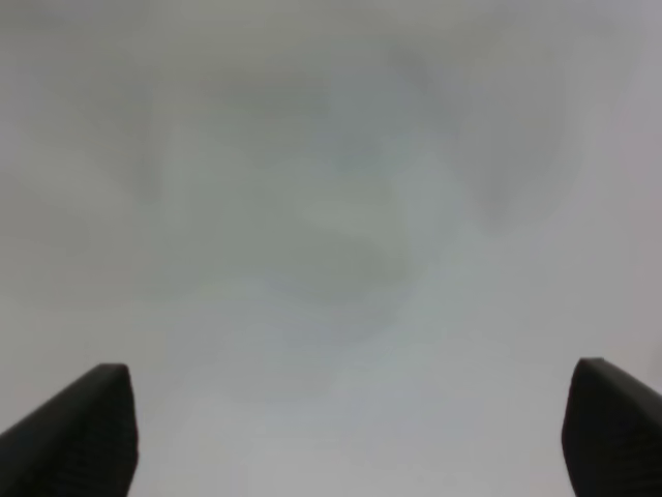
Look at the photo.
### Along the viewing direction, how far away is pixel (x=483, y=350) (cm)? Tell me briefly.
Looking through the camera, pixel (x=483, y=350) is about 16.0 centimetres away.

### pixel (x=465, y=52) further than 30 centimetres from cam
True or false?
false

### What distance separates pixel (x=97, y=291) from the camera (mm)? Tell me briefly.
Pixel (x=97, y=291) appears at a camera distance of 152 millimetres.

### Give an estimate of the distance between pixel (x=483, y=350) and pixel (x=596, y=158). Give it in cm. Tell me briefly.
The segment joining pixel (x=483, y=350) and pixel (x=596, y=158) has a length of 5.4 centimetres.

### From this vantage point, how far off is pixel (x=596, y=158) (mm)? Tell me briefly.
In camera coordinates, pixel (x=596, y=158) has a depth of 152 millimetres.

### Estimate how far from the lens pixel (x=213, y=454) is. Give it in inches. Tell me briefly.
Measured from the camera, pixel (x=213, y=454) is 6.2 inches away.

